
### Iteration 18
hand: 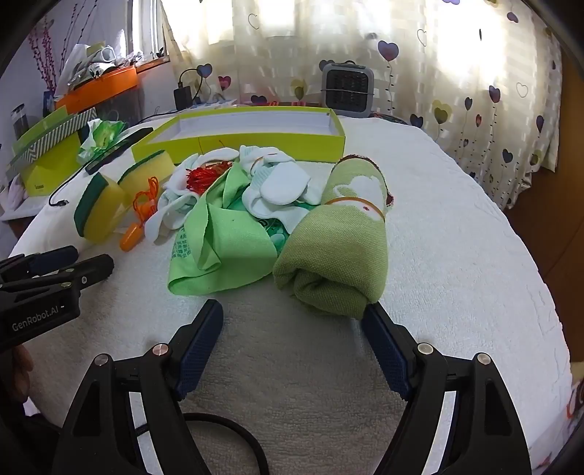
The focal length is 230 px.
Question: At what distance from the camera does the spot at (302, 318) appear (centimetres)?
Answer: 12

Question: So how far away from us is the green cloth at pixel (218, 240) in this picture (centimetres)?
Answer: 13


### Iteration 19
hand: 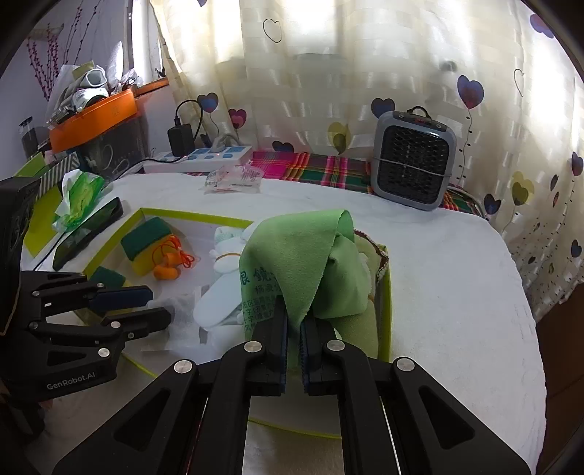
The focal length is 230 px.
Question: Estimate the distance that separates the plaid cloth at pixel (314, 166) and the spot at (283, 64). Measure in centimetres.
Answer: 21

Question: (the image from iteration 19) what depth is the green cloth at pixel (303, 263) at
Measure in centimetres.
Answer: 10

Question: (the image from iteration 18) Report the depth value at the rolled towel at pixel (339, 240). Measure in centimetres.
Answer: 10


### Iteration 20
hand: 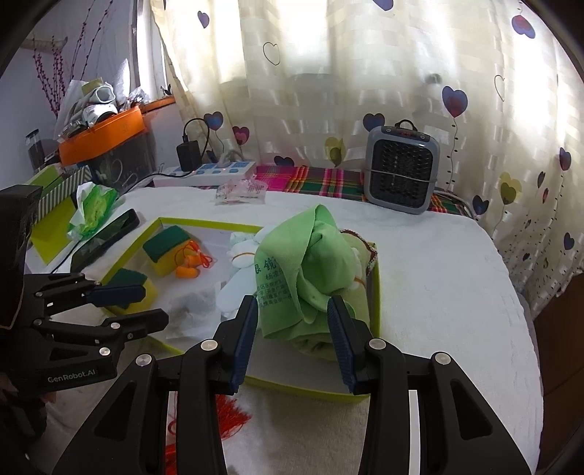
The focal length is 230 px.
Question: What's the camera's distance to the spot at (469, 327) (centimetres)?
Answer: 17

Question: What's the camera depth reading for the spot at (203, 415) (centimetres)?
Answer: 4


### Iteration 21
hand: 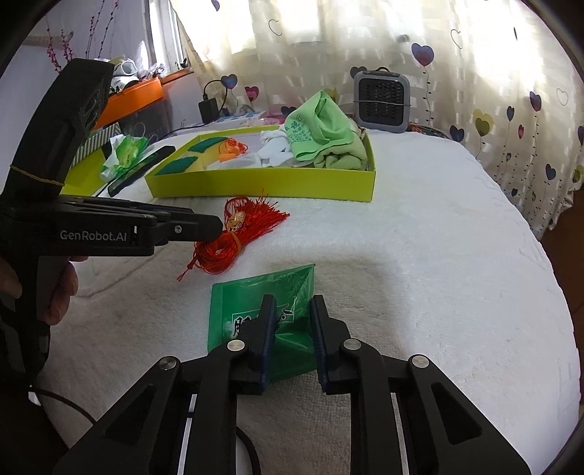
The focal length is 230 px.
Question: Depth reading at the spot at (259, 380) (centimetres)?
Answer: 6

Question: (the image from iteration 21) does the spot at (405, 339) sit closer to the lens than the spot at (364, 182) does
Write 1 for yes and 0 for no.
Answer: 1

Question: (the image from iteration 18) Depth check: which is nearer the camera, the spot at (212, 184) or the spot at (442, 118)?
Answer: spot at (212, 184)

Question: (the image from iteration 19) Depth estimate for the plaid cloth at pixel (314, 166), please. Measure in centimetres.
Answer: 40

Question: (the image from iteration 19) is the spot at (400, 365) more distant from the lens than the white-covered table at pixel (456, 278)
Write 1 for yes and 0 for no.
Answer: 0

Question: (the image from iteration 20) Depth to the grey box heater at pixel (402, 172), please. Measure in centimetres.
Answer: 30

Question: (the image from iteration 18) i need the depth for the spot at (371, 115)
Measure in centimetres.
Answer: 50

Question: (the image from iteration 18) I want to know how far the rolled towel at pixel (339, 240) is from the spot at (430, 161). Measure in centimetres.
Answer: 30

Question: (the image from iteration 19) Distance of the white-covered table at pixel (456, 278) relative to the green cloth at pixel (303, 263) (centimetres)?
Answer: 20

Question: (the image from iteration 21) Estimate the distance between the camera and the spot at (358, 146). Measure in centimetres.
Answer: 21

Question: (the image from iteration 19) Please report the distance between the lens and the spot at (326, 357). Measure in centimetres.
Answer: 7

